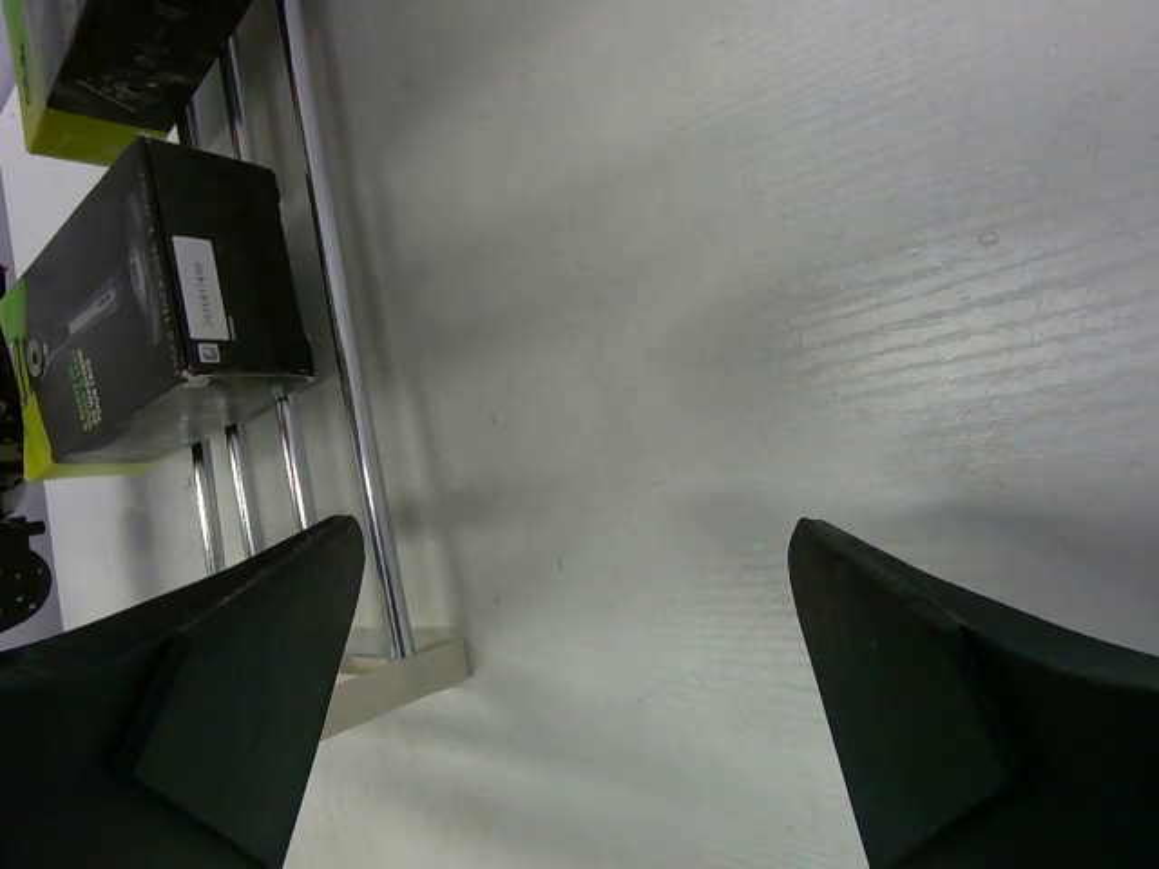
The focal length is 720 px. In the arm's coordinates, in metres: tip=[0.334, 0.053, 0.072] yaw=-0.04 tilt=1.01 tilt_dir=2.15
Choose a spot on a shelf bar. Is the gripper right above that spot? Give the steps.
Shelf bar: at (372, 487)
Spot straight below the gripper: (729, 481)
Error right in the image ≈ -0.138 m
Error up in the image ≈ -0.017 m
Image right, in the arm's axes = (cos(yaw), sin(yaw)) = (cos(-0.04), sin(-0.04)) = (0.999, -0.040)
Image up, in the arm's axes = (-sin(yaw), cos(yaw)) = (0.040, 0.999)
Move = error right · image right + error up · image up = -0.138 · (0.999, -0.040) + (-0.017) · (0.040, 0.999) = (-0.139, -0.011) m
Target = tip + move = (0.334, 0.053) + (-0.139, -0.011) = (0.195, 0.042) m
Length of the move = √((-0.139)² + (-0.011)²) = 0.139 m
Lined up (within 0.02 m)? 0.139 ≥ 0.02, so no
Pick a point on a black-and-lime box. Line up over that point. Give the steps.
Black-and-lime box: at (154, 330)
Spot straight below the gripper: (729, 481)
Error right in the image ≈ -0.200 m
Error up in the image ≈ 0.044 m
Image right, in the arm's axes = (cos(yaw), sin(yaw)) = (cos(-0.04), sin(-0.04)) = (0.999, -0.040)
Image up, in the arm's axes = (-sin(yaw), cos(yaw)) = (0.040, 0.999)
Move = error right · image right + error up · image up = -0.200 · (0.999, -0.040) + 0.044 · (0.040, 0.999) = (-0.198, 0.052) m
Target = tip + move = (0.334, 0.053) + (-0.198, 0.052) = (0.136, 0.105) m
Length of the move = √((-0.198)² + 0.052²) = 0.205 m
Lined up to begin with (within 0.02 m)? 0.205 ≥ 0.02, so no
